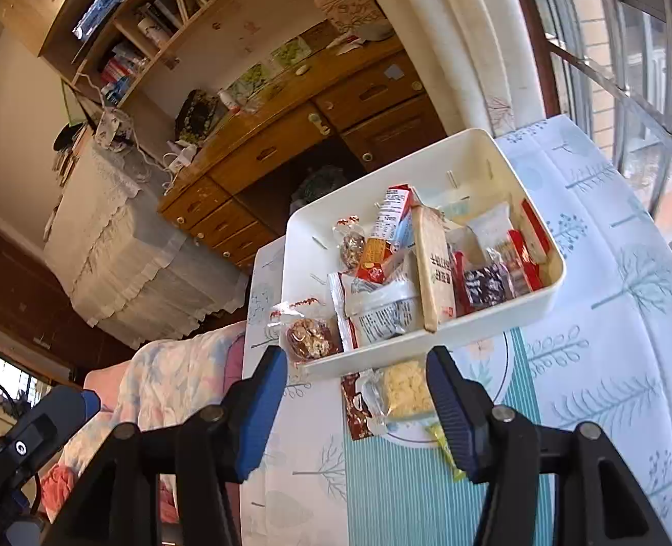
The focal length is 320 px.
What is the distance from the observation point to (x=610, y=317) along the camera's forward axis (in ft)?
0.752

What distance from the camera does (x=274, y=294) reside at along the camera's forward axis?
1.790 feet

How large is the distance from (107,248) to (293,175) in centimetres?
104.6

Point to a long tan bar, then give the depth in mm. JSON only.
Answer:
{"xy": [434, 270], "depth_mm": 270}

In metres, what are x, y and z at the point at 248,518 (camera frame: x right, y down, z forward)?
(-0.139, 0.368, 0.352)

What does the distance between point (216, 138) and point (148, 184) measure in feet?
1.348

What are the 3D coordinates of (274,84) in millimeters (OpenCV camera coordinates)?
(-254, -744, 1067)

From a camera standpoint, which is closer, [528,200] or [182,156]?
[528,200]

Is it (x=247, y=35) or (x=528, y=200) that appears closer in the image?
(x=528, y=200)

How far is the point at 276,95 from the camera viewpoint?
38.13 inches

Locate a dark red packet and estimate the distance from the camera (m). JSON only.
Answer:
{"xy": [355, 406], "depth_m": 0.345}

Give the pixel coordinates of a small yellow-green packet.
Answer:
(440, 437)

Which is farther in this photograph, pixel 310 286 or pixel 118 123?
pixel 118 123

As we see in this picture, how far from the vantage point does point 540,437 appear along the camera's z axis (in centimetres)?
5.9

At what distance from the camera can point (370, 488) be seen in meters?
0.294

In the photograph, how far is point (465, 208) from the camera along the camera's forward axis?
1.204ft

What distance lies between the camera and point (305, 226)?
481mm

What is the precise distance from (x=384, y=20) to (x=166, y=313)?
71.14 inches

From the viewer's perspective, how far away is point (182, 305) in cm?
160.5

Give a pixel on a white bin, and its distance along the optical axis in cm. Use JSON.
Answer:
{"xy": [499, 158], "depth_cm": 31.5}

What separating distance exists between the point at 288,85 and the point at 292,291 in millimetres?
895
